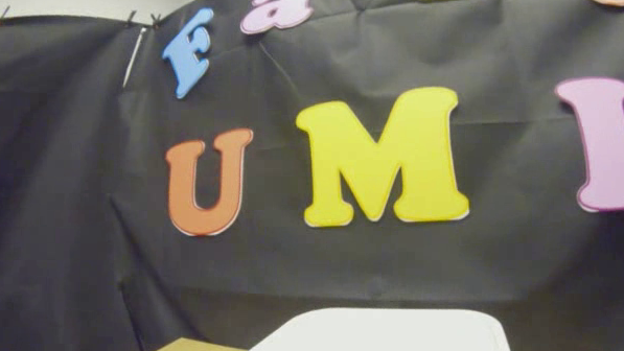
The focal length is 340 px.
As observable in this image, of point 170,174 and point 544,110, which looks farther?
point 170,174

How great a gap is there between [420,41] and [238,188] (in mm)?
582

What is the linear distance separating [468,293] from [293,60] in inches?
29.31

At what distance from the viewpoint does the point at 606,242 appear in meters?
0.434

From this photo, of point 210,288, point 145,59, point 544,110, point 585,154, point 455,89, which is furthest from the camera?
point 145,59

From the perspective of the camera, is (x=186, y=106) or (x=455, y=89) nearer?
(x=455, y=89)

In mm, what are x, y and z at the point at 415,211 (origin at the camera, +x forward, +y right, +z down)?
(634, 203, 77)

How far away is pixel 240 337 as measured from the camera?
777 millimetres

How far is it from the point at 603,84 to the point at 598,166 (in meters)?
0.205

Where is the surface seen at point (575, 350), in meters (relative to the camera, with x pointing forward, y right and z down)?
(0.439, 0.545, 0.386)

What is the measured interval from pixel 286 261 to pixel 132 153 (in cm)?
72.4

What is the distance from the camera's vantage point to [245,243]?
792 mm

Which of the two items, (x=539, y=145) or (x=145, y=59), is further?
(x=145, y=59)

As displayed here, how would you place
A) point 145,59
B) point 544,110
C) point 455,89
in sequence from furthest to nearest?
point 145,59 → point 455,89 → point 544,110

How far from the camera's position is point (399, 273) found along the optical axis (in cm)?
62.8

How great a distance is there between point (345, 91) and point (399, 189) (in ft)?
0.929

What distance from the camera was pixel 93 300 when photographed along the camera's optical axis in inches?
33.89

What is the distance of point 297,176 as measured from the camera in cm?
76.4

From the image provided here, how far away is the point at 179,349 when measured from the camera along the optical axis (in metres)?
0.777

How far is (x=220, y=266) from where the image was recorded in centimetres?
81.6

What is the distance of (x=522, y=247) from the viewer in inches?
20.55

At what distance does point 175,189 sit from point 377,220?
59.6 centimetres

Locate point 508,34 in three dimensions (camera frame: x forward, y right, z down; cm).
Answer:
(58.2, 39.6, -38.1)
